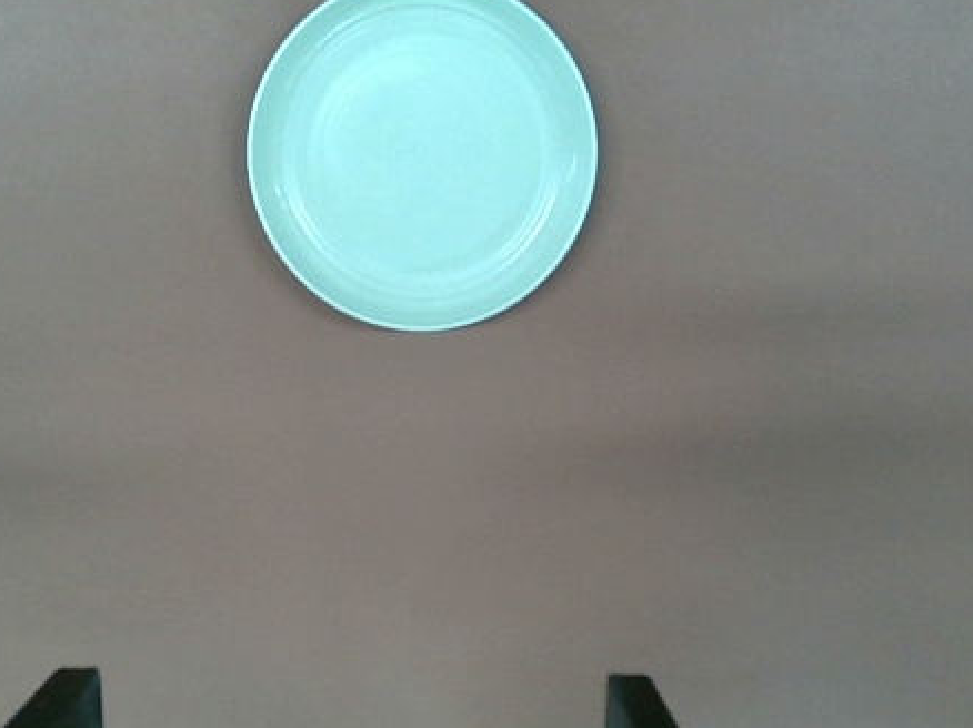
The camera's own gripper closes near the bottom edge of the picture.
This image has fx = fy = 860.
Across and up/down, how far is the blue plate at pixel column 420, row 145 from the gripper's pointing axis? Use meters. The gripper should go 0.015 meters right and 0.157 meters up.
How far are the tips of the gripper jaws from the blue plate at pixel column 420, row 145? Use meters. The blue plate at pixel column 420, row 145 is 0.393 meters away.
